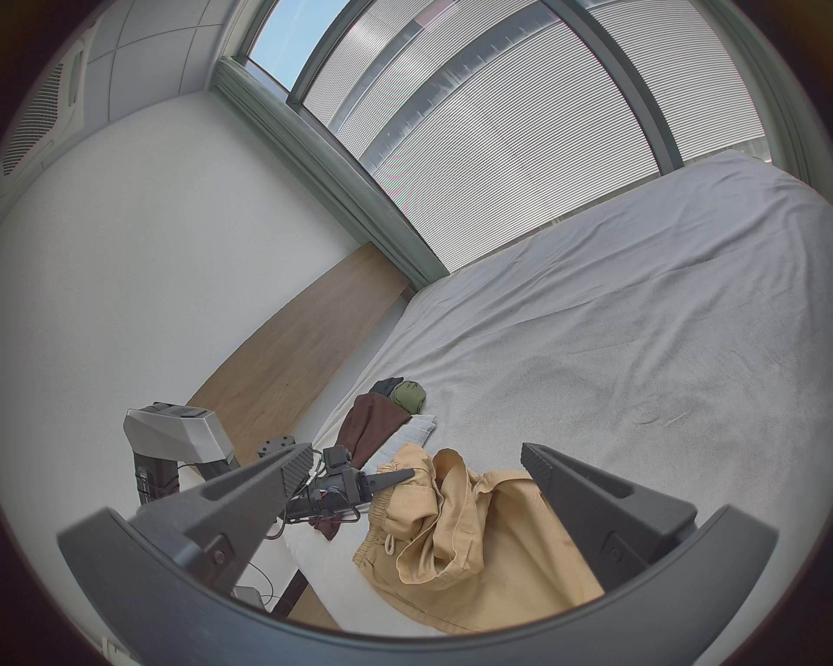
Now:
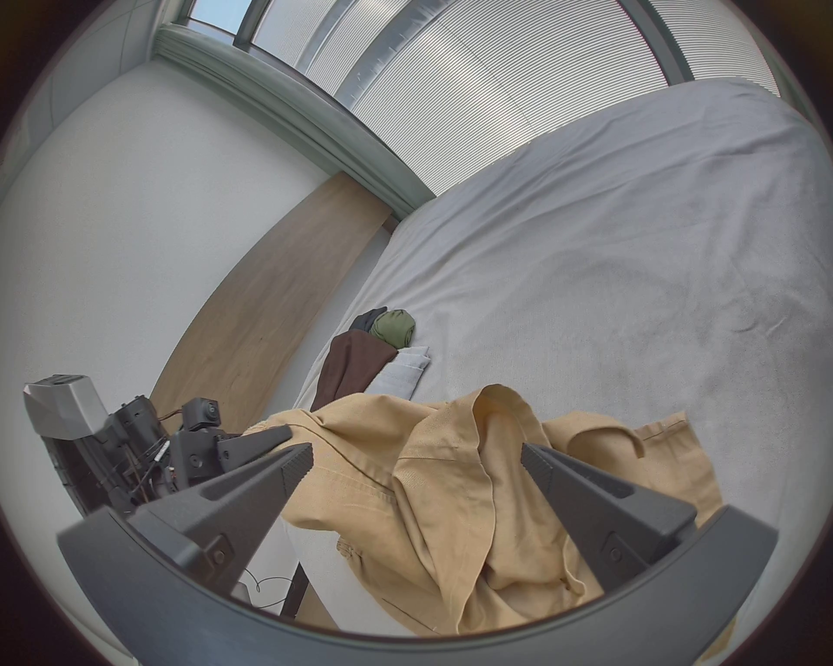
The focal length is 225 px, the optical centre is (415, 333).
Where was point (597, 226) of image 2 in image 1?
[564, 338]
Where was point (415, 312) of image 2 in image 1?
[426, 385]
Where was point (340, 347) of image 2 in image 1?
[364, 405]
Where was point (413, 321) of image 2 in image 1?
[424, 393]
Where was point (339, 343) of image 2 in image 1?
[362, 402]
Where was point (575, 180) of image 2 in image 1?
[558, 289]
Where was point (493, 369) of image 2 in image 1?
[478, 437]
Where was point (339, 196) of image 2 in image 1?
[366, 265]
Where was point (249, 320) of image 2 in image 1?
[278, 366]
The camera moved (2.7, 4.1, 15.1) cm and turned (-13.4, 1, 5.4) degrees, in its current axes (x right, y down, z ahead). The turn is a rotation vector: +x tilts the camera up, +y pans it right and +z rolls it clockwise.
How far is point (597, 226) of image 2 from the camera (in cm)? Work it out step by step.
Same point in image 1: (564, 338)
Lens distortion: too large to triangulate
Estimated depth ≈ 25.3 cm
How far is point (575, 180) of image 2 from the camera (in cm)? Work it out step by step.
Same point in image 1: (558, 289)
Lens distortion: too large to triangulate
Estimated depth ≈ 34.4 cm
